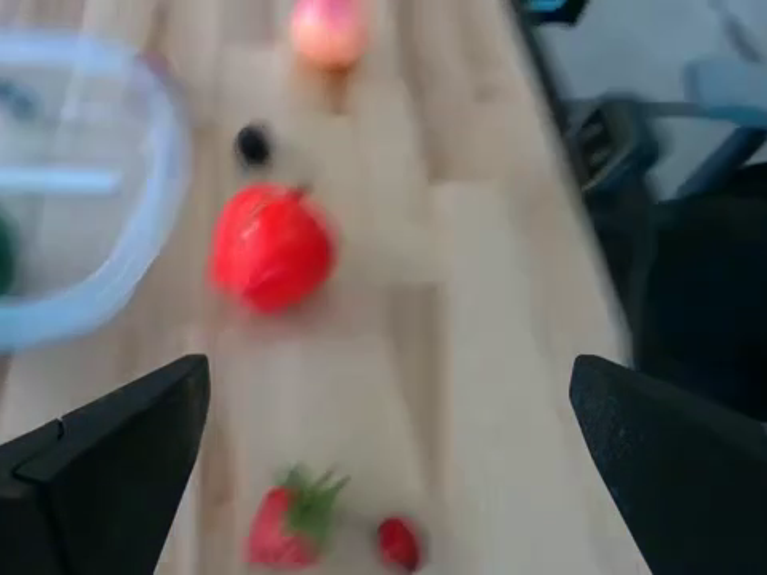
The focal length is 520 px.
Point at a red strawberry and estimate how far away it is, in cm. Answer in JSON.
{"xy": [290, 532], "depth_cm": 19.4}
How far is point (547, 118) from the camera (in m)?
0.35
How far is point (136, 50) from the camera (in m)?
0.34
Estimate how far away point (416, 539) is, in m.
0.22
